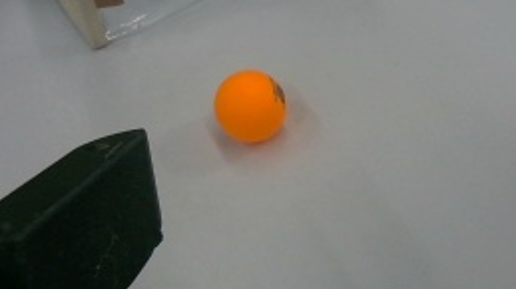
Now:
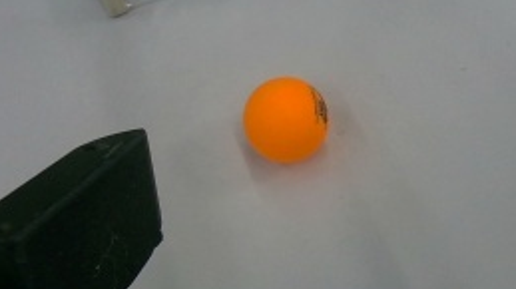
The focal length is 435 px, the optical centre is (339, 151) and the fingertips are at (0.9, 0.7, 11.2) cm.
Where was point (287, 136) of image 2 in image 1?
[252, 116]
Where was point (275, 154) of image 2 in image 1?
[243, 135]
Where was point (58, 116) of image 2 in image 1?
[49, 129]
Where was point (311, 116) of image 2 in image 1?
[270, 96]
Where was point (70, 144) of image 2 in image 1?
[68, 147]
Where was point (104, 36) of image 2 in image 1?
[88, 65]
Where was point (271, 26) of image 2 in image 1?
[233, 45]
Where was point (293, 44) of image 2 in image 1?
[253, 57]
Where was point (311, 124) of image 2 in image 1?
[271, 103]
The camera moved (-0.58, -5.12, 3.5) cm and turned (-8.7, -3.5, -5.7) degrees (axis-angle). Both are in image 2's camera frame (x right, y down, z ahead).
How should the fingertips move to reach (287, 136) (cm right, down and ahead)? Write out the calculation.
Match in image 1: (252, 116)
Lens distortion: small
Corrected for the turn = (252, 116) rotated by (8.7, 3.5, 5.7) degrees = (285, 42)
Disparity in y = 42 - 136 = -94 px
Pixels from centre = 42 - 151 = -109 px
Depth = (focal length * move down - pixels from centre * move ahead) / disparity = (435 * (-5.12) - (-109) * 3.5) / (-94) = (-2227.2 - (-381.5)) / (-94) = -1845.7 / (-94) = 19.6 cm
Right of the camera = (x - centre x) * depth / focal length = (287 - 339) * 19.6 / 435 = -2.3 cm
Down from the camera = (y - centre y) * depth / focal length = (136 - 151) * 19.6 / 435 = -0.7 cm
From the fingertips = (right, down, depth) - fingertips = (-2.3, -0.7, 19.6) - (0.9, 0.7, 11.2) = (-3.2, -1.4, 8.4) cm
Would closing now pinch that exact spot? no
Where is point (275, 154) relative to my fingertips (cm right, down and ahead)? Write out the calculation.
Match in image 1: (243, 135)
Lens distortion: small
Corrected for the turn = (243, 135) rotated by (8.7, 3.5, 5.7) degrees = (274, 60)
Disparity in y = 60 - 154 = -94 px
Pixels from centre = 60 - 151 = -91 px
Depth = (focal length * move down - pixels from centre * move ahead) / disparity = (435 * (-5.12) - (-91) * 3.5) / (-94) = (-2227.2 - (-318.5)) / (-94) = -1908.7 / (-94) = 20.3 cm
Right of the camera = (x - centre x) * depth / focal length = (275 - 339) * 20.3 / 435 = -3.0 cm
Down from the camera = (y - centre y) * depth / focal length = (154 - 151) * 20.3 / 435 = 0.1 cm
From the fingertips = (right, down, depth) - fingertips = (-3.0, 0.1, 20.3) - (0.9, 0.7, 11.2) = (-3.9, -0.6, 9.1) cm
Would closing now pinch that exact spot? no
